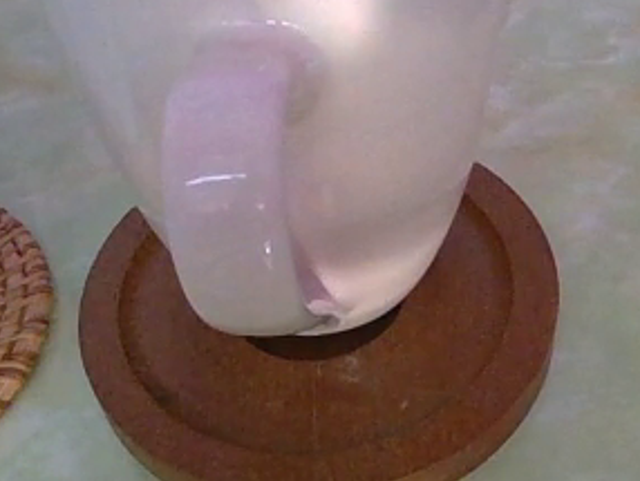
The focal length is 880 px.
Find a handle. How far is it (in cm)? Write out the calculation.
Position in the image: (253, 77)
Endpoints: (234, 28), (255, 333)
Apparent size = sqrt((255 - 234)^2 + (333 - 28)^2) = 306 px
True size ≈ 4.1 cm
Depth = focal length * true size / apparent size = 880 * 4.1 / 306 = 11.8 cm
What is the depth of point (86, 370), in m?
0.189
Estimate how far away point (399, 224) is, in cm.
15.6
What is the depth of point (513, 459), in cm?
18.1
